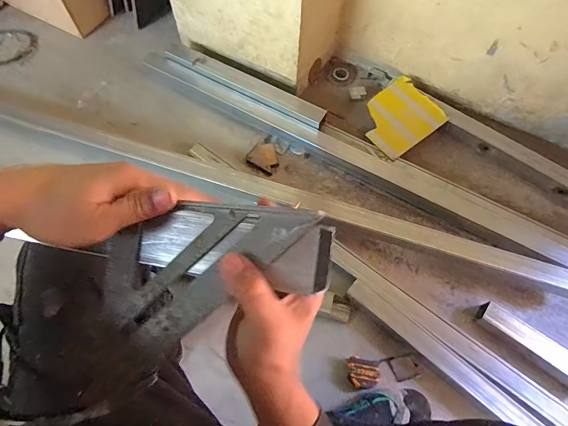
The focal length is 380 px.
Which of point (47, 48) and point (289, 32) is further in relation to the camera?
point (47, 48)

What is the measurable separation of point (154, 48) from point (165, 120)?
10.03 inches

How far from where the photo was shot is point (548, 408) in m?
0.775

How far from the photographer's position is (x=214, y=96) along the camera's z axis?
1.146m

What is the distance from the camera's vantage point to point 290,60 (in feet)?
3.315

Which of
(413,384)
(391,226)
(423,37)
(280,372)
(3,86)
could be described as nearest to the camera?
(280,372)

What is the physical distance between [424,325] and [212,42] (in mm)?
976

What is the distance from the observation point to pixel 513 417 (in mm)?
740

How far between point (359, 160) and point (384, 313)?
1.364 feet

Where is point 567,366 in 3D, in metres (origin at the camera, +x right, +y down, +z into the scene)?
(0.619, 0.334, 0.820)

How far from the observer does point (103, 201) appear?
27.4 cm

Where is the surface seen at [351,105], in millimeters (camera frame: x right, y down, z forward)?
(199, -320, 1118)

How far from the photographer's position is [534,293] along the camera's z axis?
35.90 inches

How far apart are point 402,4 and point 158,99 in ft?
2.429

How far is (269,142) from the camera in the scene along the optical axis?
108.7 cm

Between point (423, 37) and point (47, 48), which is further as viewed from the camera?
point (47, 48)

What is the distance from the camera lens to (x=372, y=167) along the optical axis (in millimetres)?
1033

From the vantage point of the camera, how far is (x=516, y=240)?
2.948 feet

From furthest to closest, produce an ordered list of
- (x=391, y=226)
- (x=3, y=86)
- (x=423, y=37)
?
(x=3, y=86) > (x=423, y=37) > (x=391, y=226)

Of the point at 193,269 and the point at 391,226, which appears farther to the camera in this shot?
the point at 391,226

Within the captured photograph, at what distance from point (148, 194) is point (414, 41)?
3.292ft

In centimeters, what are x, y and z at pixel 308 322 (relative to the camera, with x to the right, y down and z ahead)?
(2.0, 8.8, 30.2)

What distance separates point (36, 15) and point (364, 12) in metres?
1.149
